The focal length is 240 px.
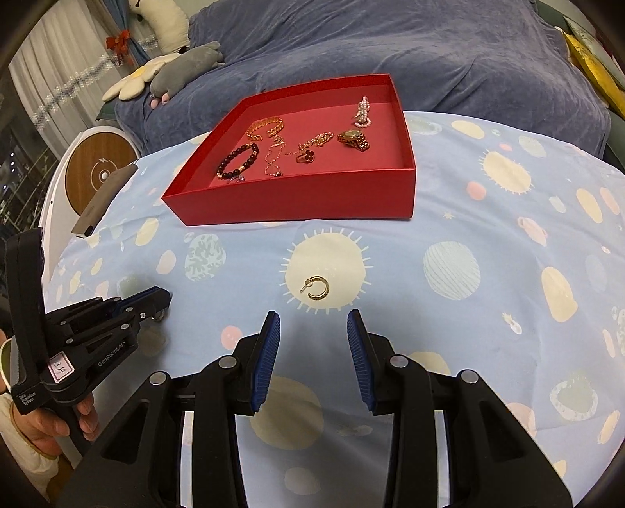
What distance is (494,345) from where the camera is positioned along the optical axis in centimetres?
11.7

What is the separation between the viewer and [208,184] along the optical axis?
28.1 cm

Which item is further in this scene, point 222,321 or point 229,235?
point 229,235

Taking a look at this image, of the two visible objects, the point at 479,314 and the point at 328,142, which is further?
the point at 328,142

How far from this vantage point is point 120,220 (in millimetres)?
318

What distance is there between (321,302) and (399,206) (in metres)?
0.092

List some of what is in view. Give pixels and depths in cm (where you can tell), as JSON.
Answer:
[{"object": "red box", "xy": [297, 199], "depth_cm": 18.7}, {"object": "watch", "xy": [354, 140], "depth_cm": 24.1}, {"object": "round wooden disc", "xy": [98, 172]}]

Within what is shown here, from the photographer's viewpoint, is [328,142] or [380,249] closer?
[380,249]

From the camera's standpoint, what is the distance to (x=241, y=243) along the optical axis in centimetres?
21.1

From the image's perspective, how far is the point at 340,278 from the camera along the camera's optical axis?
0.174 metres

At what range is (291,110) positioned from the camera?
0.341m

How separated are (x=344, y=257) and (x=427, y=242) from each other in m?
0.065

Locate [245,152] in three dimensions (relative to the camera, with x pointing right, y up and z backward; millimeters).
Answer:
(-95, 143, -309)

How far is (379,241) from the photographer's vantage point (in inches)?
7.05

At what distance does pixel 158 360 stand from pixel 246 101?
1.277 feet

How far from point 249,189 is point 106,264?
11.27 inches

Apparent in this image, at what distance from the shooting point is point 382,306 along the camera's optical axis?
0.506ft

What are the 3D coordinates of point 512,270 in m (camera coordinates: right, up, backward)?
(0.152, -0.012, -0.137)
